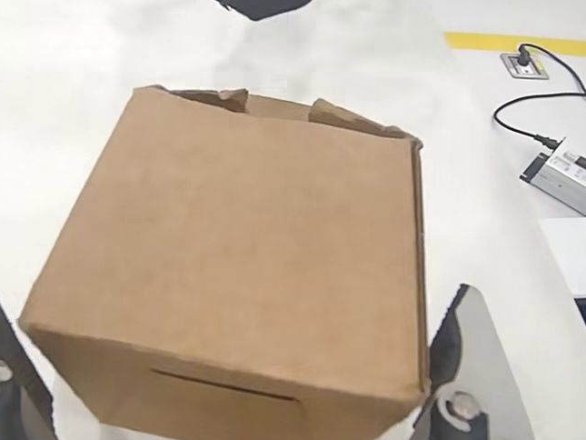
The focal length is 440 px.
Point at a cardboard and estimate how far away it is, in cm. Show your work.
Position in the image: (227, 289)
Endpoints: (63, 228), (424, 309)
Size in the image = √((424 − 63)² + (309 − 228)²) = 370 px
Physical size ≈ 8.5 cm
Distance = focal length × physical size / size in the image = 440 × 8.5 / 370 = 10.1 cm
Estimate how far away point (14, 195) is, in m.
0.207
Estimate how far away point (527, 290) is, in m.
0.194
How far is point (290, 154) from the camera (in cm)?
11.8
